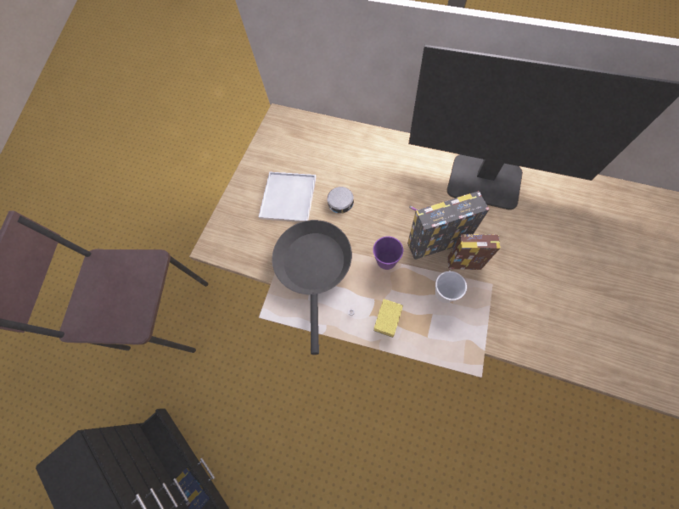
the cup near (x=450, y=287) or the tray near (x=288, y=197) in front: The cup.
depth to the surface at (x=131, y=416): 180.2 cm.
farther target (the can near (x=340, y=199), the box near (x=473, y=251)): The can.
Euclidean distance the can near (x=340, y=199) to the box near (x=473, y=251): 43.4 cm.
depth to the surface at (x=284, y=250): 107.9 cm.
